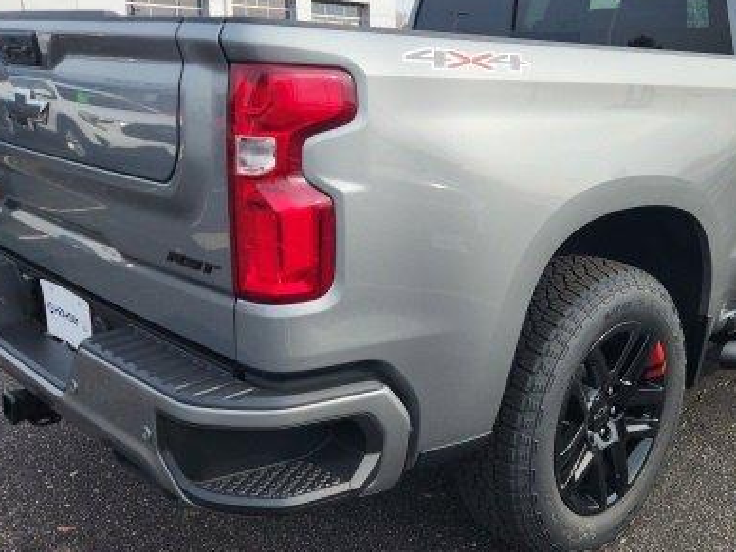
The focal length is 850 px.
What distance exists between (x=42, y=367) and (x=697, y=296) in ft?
6.26

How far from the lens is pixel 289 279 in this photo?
1.68 metres

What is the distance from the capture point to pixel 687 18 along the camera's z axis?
2.86 m

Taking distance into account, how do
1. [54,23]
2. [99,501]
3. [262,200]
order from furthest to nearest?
[99,501] → [54,23] → [262,200]

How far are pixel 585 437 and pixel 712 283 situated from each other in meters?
0.69

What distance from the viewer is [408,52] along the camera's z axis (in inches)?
68.2

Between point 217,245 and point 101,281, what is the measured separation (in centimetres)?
55

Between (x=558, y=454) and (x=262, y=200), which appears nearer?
(x=262, y=200)

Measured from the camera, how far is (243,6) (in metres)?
39.0

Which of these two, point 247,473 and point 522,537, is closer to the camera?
point 247,473

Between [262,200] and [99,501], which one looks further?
[99,501]

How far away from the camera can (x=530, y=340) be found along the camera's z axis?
210 centimetres

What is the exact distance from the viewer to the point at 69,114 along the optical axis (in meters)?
2.13

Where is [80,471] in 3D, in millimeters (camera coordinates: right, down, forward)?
(-940, 640, 2966)

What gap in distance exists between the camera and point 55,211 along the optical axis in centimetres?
234

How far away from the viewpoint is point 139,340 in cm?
201

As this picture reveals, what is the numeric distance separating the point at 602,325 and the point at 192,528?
4.46 ft

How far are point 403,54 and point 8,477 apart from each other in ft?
6.76

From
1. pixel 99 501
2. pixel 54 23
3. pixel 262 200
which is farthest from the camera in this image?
pixel 99 501

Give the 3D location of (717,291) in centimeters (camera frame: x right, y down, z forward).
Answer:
(111, 5, 260)

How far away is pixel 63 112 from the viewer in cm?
215

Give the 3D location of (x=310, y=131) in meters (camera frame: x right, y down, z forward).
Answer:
(-0.11, -0.28, 1.64)

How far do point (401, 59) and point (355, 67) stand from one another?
0.12 meters
